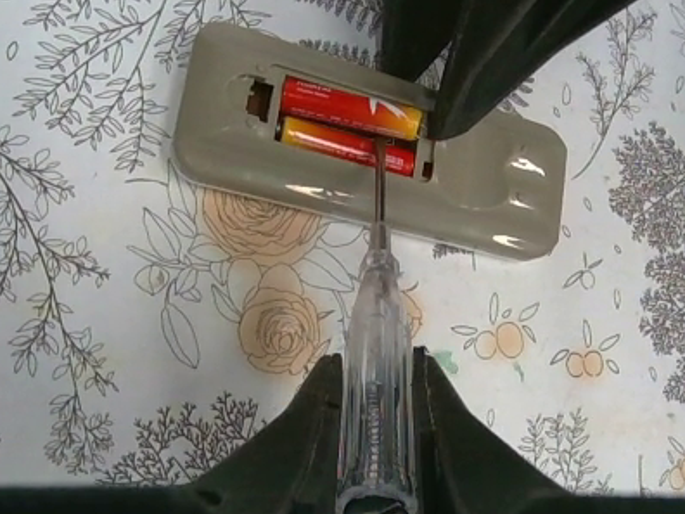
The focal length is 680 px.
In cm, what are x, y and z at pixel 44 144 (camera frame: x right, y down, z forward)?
(-8.6, -3.2, 20.3)

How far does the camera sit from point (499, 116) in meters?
0.225

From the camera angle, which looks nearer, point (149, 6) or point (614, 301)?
point (149, 6)

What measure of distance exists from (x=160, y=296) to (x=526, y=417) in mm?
131

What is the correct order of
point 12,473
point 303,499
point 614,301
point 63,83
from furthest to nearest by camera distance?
point 614,301
point 63,83
point 12,473
point 303,499

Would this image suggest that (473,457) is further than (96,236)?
No

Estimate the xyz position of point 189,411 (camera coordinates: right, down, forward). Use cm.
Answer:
(-4.5, 4.6, 20.3)

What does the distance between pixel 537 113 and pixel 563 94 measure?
0.050 ft

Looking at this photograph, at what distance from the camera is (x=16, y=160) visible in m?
0.201

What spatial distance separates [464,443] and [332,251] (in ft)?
0.445

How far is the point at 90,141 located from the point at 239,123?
4.6 cm

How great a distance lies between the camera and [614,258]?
0.257 meters

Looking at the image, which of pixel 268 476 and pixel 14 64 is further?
pixel 14 64

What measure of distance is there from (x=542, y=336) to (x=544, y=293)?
0.052 ft

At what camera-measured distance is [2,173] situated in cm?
19.9

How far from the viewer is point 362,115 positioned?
0.690ft

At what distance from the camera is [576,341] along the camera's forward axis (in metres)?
0.247

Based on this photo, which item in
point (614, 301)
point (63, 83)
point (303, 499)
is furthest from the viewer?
point (614, 301)

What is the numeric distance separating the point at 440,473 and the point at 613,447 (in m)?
0.189

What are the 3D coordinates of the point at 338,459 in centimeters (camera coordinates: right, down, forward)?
(-0.1, 2.9, 9.6)

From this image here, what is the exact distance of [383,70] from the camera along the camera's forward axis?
0.225 metres

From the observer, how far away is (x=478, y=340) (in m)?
0.235

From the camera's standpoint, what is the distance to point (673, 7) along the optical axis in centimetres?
28.6
